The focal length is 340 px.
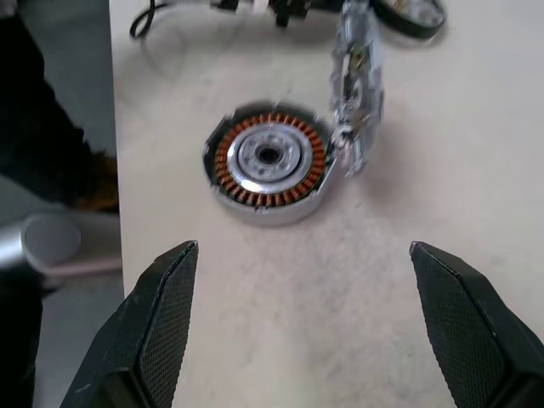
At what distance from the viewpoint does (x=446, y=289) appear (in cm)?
8.3

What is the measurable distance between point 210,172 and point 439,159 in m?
0.16

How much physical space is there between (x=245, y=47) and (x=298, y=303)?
23.6 cm

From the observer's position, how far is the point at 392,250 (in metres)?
0.21

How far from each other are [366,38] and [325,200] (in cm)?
10.4

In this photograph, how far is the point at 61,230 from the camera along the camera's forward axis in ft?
1.23

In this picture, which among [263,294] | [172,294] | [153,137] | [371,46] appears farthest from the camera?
[153,137]

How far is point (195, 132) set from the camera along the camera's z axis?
266 millimetres

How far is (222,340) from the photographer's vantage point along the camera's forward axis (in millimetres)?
188

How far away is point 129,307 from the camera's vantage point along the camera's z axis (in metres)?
0.07

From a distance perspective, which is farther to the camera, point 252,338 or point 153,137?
point 153,137

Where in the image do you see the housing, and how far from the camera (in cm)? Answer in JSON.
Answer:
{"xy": [268, 162], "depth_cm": 22.2}

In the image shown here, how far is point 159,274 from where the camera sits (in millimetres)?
80

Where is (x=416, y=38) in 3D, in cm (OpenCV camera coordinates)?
(13.5, -14.9, 29.8)

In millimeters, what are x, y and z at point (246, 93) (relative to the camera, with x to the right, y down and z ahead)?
(-17, -93, 281)

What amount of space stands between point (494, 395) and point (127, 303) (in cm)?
7.6

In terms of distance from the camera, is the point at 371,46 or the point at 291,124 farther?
the point at 291,124

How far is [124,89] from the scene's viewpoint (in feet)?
0.97
